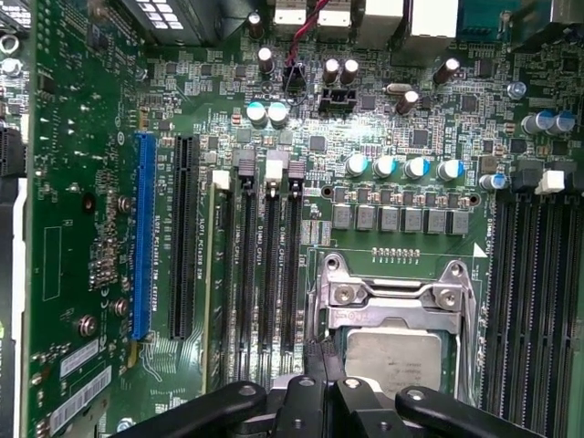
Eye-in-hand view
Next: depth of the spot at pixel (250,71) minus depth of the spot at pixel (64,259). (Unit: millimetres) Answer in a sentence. My estimate is 55 millimeters.
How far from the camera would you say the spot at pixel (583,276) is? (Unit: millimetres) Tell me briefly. 162 millimeters, roughly.
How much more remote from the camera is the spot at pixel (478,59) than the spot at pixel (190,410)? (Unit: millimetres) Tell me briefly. 68 millimeters behind.
